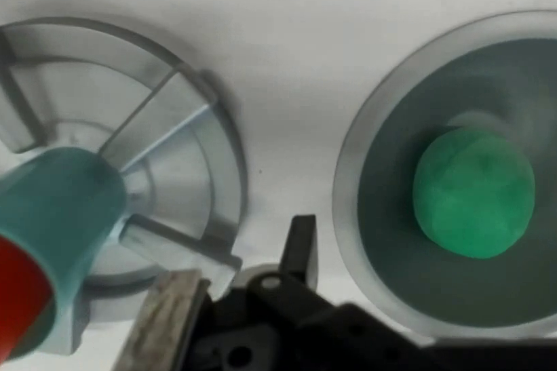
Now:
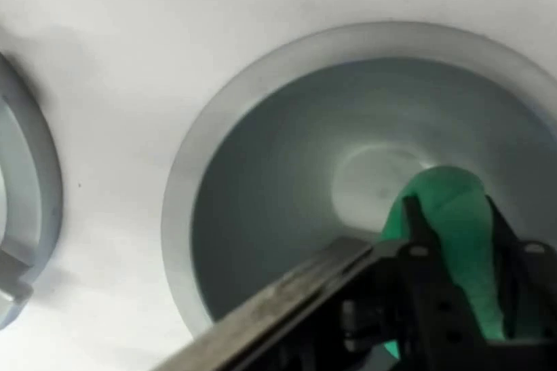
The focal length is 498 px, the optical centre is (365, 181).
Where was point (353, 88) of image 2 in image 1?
[481, 66]
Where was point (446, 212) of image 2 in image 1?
moved
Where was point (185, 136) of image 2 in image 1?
[348, 122]
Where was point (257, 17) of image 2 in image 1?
[402, 18]
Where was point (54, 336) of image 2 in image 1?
hidden
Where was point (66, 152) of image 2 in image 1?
[247, 147]
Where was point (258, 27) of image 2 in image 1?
[402, 26]
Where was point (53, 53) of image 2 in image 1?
[235, 67]
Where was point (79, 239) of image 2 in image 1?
[258, 217]
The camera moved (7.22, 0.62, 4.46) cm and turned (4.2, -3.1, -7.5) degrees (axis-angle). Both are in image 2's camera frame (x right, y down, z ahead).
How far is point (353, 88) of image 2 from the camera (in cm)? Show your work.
In image 1: (481, 66)
Lens distortion: small
With the camera's turn undone = (481, 66) rotated by (-4.2, 3.1, 7.5) degrees = (520, 120)
Disparity in x = 520 − 353 = 167 px
Pixels from centre = 520 − 365 = 155 px
Depth = (focal length × move right − pixels from centre × move ahead) / disparity = (498 × 7.22 − 155 × 4.46) / 167 = (3595.56 − 691.3) / 167 = 2904.26 / 167 = 17.4 cm
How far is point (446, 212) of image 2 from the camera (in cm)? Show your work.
In image 1: it moved, so can't triangulate
Depth by eye ≈ 14.7 cm
